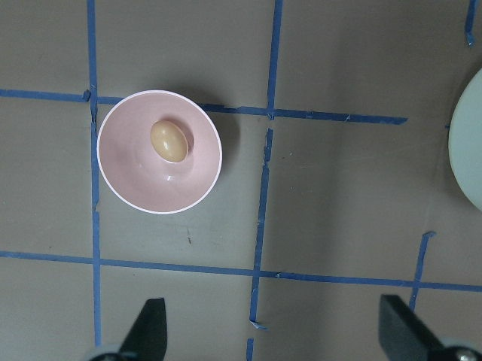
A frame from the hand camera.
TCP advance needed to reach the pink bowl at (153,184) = 31.8 cm
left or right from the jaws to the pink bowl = left
